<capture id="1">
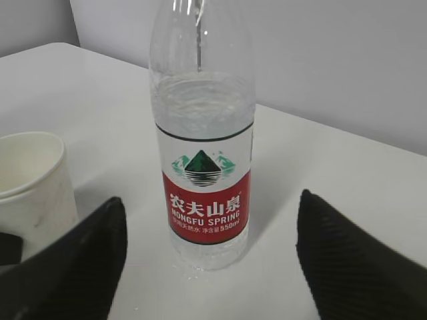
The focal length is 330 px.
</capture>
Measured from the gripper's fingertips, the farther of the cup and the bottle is the cup.
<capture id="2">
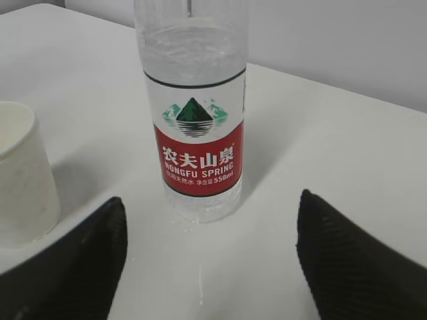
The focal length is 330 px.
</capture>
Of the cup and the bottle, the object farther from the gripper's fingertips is the cup.
